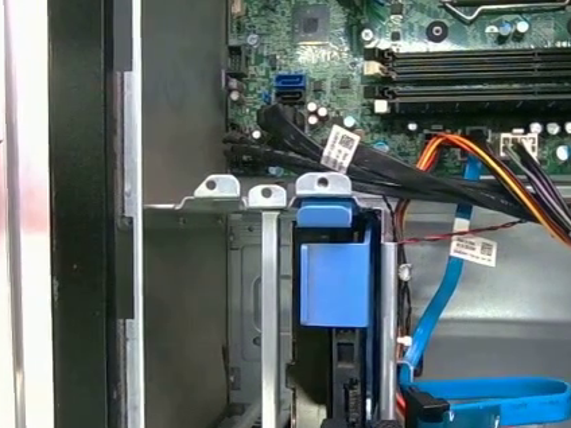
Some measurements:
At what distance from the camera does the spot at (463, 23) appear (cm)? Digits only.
29.4
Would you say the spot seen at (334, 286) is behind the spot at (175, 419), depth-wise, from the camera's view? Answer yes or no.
No
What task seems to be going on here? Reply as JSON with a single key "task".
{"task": "working inside an open desktop computer case"}
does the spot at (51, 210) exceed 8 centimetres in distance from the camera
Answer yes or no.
Yes
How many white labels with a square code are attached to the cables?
Two labels
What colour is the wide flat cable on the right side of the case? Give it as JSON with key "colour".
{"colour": "blue"}
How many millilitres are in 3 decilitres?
There are 300 millilitres in 3 decilitres.
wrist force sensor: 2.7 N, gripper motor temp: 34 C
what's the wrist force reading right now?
The wrist force sensor reads 2.7 N.
